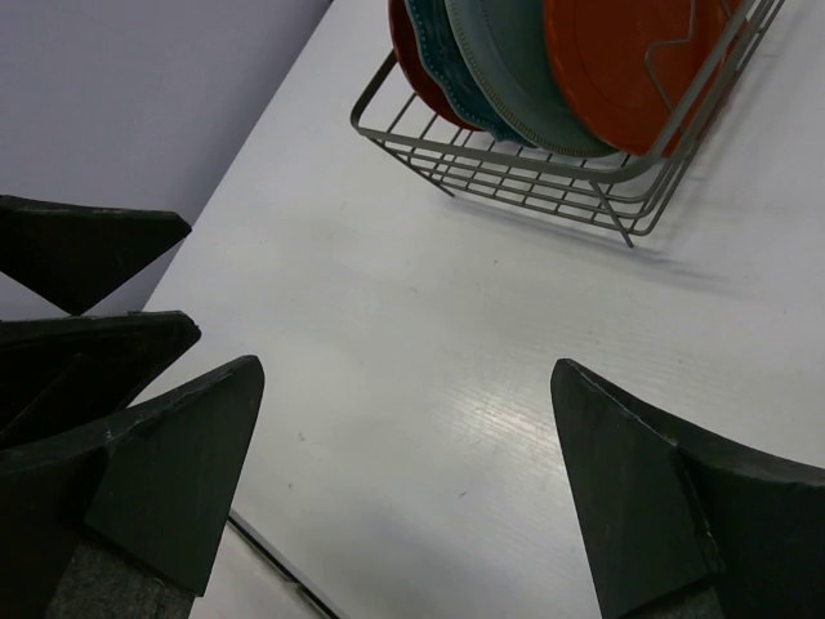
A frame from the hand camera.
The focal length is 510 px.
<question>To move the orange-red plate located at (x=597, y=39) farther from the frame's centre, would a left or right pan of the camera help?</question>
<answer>left</answer>
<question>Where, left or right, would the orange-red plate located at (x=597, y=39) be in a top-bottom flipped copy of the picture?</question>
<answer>right</answer>
